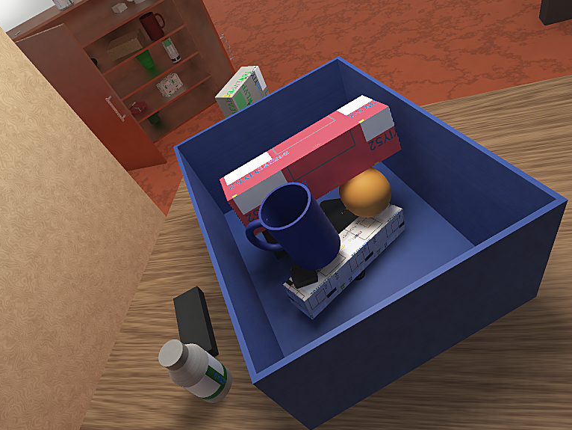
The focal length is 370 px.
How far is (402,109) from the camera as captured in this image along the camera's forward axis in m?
0.48

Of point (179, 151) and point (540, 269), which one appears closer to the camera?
point (540, 269)

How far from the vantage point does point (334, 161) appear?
0.46 m

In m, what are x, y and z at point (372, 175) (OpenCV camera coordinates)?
(0.111, -0.051, 0.476)

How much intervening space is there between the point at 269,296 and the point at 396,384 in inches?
8.12

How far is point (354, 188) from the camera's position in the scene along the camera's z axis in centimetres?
47.6

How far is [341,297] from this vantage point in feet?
1.66

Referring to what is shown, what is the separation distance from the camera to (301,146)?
464 millimetres

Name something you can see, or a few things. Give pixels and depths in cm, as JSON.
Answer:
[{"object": "plug", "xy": [302, 276], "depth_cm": 45.8}, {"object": "box", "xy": [316, 157], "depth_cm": 44.8}, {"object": "mug", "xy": [300, 235], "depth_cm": 40.3}, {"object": "bottle", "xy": [196, 370], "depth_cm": 41.8}]

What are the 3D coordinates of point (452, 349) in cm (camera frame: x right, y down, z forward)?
(19.0, 15.3, 42.2)

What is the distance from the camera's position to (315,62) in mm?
2226

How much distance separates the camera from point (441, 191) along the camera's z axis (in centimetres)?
49.5

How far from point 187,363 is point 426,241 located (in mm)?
348

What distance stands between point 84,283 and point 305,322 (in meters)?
0.55

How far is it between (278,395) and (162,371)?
0.880ft

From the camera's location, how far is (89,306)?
0.81 m

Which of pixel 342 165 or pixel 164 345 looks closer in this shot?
pixel 164 345

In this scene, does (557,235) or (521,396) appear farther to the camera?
(557,235)
